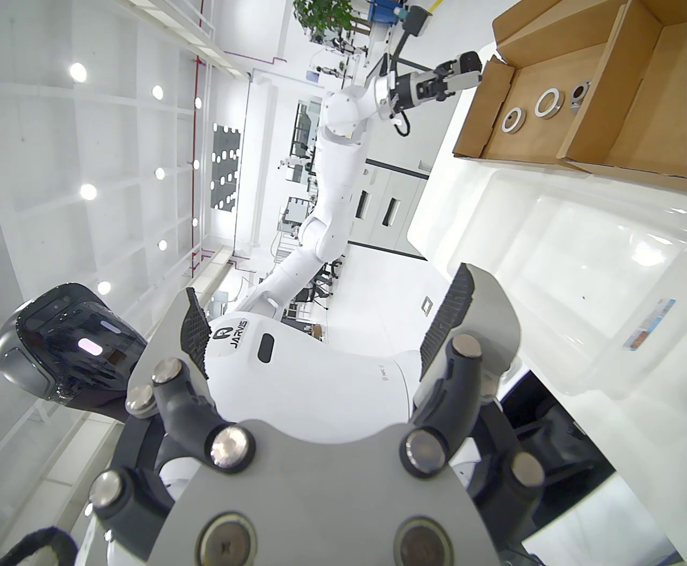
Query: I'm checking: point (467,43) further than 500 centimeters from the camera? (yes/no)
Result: no
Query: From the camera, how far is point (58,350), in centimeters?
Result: 38.4
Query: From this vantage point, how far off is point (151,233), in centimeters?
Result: 486.1
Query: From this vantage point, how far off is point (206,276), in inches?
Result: 241.4
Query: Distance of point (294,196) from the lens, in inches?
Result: 232.7
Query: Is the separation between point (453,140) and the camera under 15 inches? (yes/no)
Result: no
